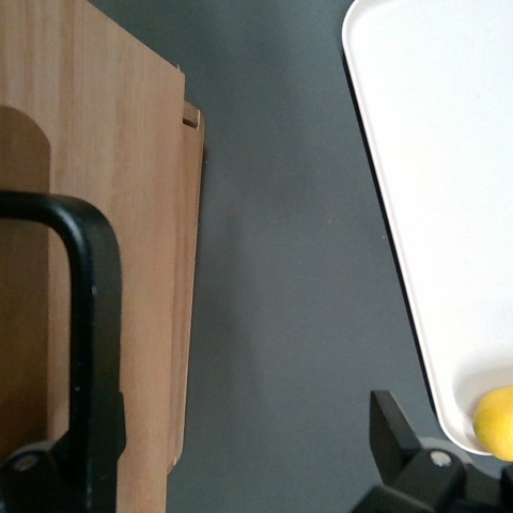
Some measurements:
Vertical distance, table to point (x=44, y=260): 10.1 in
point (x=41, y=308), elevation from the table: 10.1 in
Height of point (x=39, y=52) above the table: 9.9 in
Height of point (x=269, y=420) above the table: 0.0 in
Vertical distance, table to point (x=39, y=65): 9.9 in
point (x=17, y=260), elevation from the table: 10.5 in
